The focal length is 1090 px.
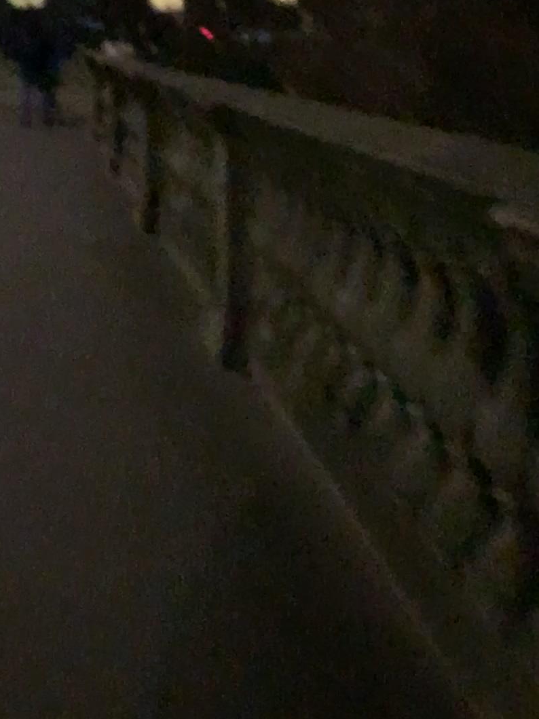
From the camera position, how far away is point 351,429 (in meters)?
3.19

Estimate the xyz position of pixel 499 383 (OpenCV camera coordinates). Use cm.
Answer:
(48, 5, 227)

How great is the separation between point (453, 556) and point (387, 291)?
0.78 meters

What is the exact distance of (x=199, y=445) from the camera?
3.65 meters

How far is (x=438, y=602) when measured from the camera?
2445mm

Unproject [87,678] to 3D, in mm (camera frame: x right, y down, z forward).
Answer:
(-380, 662, 2369)

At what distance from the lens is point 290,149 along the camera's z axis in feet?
11.6

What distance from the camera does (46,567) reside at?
2.85m

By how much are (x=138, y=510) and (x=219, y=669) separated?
840 mm

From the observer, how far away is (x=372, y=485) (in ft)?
9.75

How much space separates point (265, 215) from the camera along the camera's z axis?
13.5 ft

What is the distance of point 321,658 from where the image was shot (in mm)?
2432

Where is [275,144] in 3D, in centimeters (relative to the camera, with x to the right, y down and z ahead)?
(2, -75, 374)

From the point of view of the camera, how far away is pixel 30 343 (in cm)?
484
